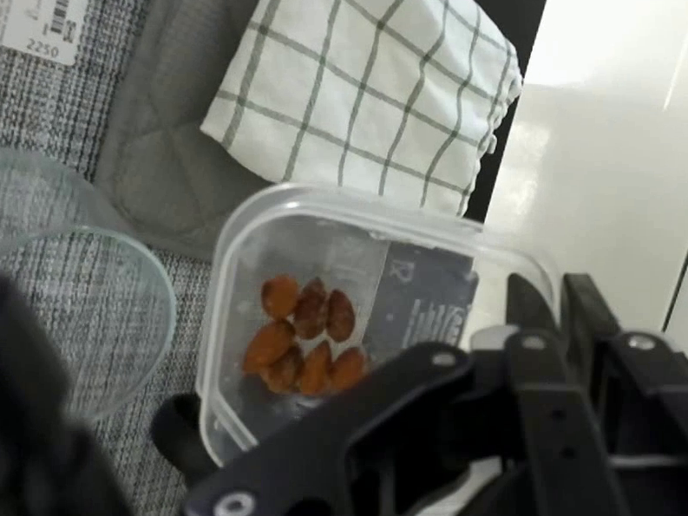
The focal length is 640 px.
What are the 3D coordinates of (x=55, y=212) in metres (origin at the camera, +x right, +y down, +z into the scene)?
(-0.125, -0.020, 0.301)

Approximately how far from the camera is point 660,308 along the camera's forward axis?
0.516 meters

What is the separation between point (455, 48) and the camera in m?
0.381

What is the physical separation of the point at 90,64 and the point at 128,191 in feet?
0.190

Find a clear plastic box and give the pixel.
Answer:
[346, 252]

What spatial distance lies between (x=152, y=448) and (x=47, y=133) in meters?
0.180

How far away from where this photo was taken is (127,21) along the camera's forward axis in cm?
29.7

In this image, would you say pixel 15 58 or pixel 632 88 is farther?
pixel 632 88

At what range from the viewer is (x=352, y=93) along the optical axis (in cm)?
35.3

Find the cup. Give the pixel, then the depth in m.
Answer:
(93, 322), 0.325 m

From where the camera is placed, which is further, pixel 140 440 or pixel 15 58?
pixel 140 440

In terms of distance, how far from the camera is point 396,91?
1.219ft

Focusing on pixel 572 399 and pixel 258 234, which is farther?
pixel 258 234

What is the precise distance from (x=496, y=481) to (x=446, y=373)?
26 mm

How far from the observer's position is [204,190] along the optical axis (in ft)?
1.096

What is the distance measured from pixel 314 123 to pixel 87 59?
0.105 metres

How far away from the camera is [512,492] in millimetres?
87

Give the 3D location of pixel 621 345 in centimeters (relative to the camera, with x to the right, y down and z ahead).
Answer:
(5.5, 1.8, 12.1)

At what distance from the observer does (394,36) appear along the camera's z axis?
35.9 cm
